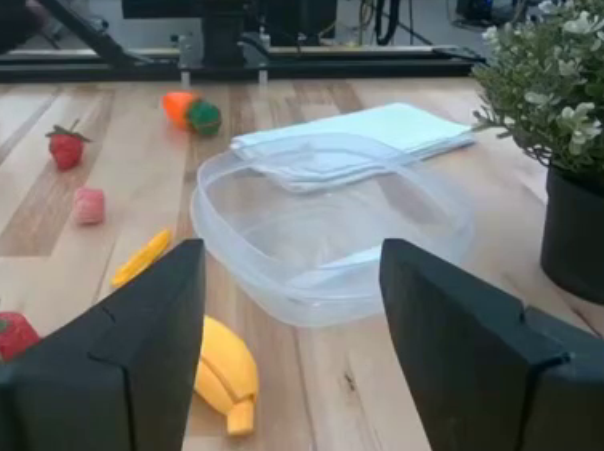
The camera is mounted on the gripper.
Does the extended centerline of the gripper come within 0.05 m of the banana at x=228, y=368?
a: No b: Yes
a: No
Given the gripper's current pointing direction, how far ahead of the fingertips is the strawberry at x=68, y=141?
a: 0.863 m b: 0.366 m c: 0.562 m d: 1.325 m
b: 0.366 m
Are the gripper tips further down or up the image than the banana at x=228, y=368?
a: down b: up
b: up
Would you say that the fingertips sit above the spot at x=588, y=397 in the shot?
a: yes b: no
a: yes
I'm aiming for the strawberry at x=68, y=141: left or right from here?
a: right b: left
b: left
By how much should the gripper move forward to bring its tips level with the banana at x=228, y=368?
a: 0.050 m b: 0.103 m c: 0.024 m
b: 0.103 m
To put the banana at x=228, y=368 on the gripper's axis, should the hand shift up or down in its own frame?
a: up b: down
b: down
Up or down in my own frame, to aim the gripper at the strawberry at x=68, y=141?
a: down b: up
a: down
